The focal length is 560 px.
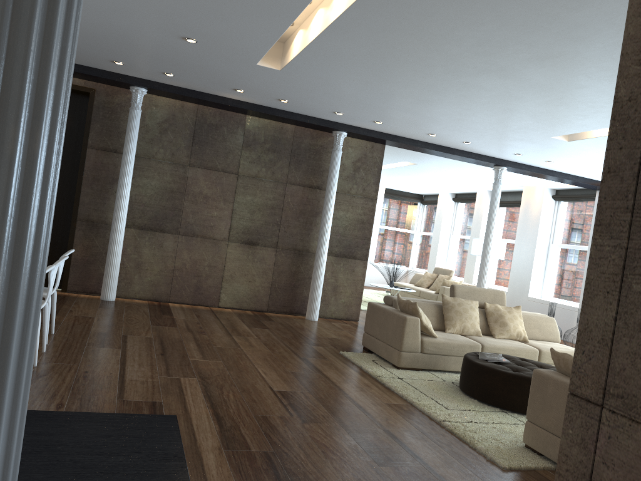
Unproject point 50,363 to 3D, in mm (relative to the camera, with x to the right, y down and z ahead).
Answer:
(-2102, 957, 4319)

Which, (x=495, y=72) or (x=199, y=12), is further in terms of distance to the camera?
(x=495, y=72)

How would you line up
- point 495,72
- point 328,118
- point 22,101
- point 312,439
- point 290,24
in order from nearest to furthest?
point 22,101, point 312,439, point 290,24, point 495,72, point 328,118

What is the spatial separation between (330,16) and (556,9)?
1.72 meters

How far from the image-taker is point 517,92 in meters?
5.52

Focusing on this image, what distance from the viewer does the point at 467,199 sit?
14.7 meters

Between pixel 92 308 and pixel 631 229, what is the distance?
261 inches

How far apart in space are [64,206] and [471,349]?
18.8ft

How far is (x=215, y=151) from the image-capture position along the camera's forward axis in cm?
813

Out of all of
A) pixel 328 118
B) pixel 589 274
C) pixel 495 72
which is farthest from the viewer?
pixel 328 118

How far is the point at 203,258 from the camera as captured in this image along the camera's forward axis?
816cm

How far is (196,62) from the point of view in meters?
6.18

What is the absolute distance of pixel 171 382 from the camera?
169 inches

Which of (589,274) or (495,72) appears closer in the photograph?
(589,274)

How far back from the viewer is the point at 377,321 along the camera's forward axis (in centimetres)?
644

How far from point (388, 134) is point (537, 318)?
345 centimetres

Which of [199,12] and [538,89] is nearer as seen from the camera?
[199,12]

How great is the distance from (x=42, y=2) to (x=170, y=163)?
7808mm

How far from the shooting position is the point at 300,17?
523 centimetres

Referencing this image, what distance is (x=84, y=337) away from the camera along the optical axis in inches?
209

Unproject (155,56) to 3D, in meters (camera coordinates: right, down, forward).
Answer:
(-1.84, -2.05, 6.20)

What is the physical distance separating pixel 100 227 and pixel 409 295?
7.99m

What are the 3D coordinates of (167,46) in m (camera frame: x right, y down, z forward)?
(-1.59, -2.01, 5.76)
